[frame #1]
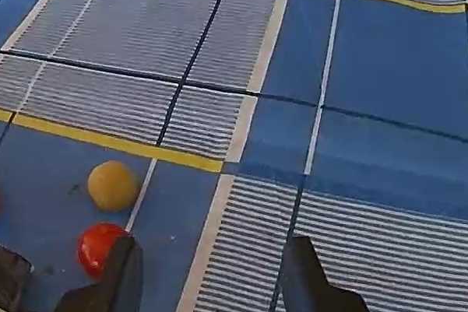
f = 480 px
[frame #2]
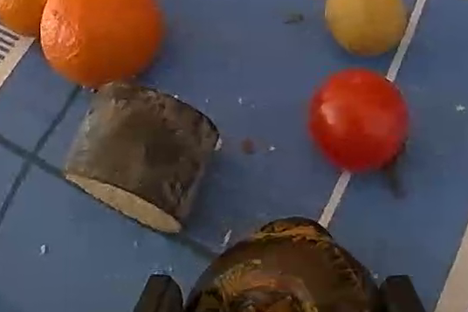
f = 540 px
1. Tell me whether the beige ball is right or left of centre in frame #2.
right
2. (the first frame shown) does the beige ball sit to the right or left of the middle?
left
